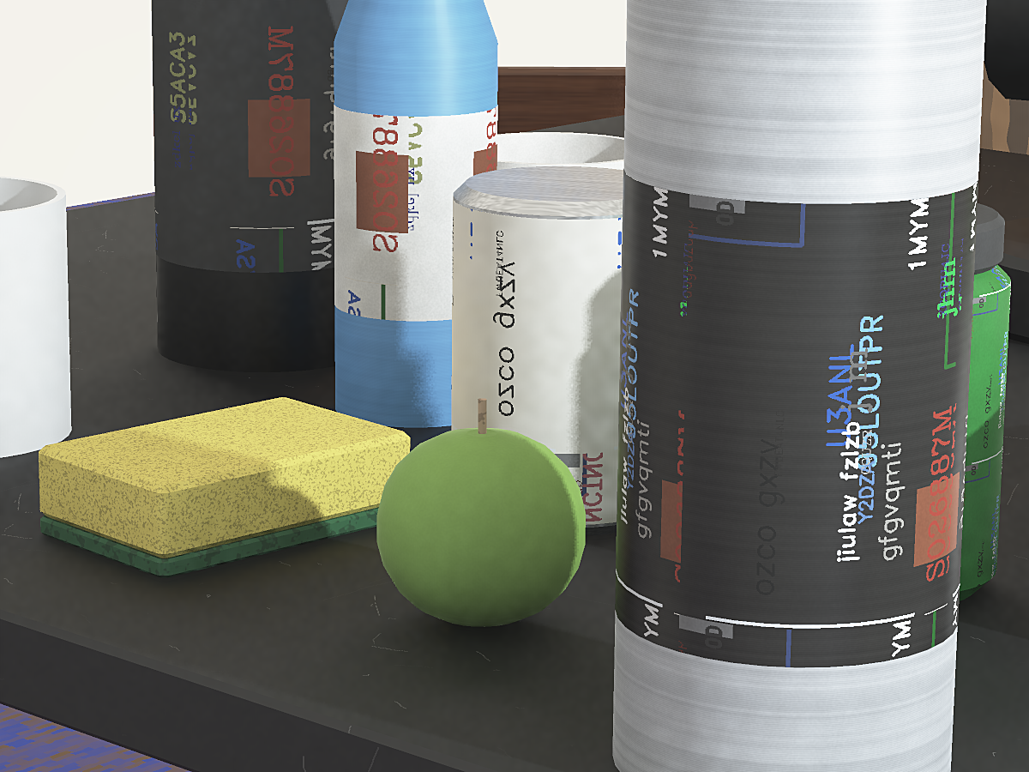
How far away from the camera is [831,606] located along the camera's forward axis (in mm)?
759

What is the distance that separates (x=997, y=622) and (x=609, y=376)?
151 mm

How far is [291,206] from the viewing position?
47.71 inches

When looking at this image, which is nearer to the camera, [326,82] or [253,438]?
[253,438]

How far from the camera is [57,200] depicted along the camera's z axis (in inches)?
43.43

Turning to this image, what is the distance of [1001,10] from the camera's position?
4.183ft

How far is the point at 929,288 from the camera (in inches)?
29.56

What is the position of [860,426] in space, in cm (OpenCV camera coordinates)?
(8.3, 1.0, 75.0)

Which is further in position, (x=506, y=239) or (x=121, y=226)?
(x=121, y=226)

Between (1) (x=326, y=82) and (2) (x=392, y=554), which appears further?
(1) (x=326, y=82)

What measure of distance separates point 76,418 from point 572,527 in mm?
308

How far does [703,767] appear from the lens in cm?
77.5

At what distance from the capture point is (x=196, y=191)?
1.215 metres

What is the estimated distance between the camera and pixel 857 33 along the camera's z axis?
0.726m

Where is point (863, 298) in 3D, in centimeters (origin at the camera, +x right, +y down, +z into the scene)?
(8.3, -2.1, 74.2)

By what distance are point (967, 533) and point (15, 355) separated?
0.353 m

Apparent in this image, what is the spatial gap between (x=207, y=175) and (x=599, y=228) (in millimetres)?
273
